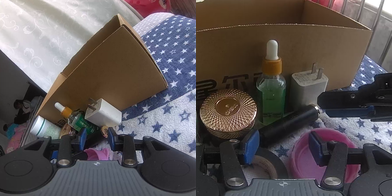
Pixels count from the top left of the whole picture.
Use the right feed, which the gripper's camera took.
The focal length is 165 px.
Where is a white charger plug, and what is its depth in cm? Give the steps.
Pixel: (309, 88)
Edge pixels: (289, 96), (328, 78)
Apparent size = sqrt((328 - 289)**2 + (96 - 78)**2) = 43 px
Real size ~ 5.1 cm
Depth = focal length * real size / apparent size = 165 * 5.1 / 43 = 19.6 cm
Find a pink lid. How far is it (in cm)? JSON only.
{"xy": [303, 157], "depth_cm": 15.9}
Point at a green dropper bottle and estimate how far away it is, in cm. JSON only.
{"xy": [271, 87], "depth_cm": 16.2}
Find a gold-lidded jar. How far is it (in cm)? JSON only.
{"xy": [227, 112], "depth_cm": 14.1}
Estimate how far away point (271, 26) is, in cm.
14.3
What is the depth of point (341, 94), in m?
0.147
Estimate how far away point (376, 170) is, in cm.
6.4
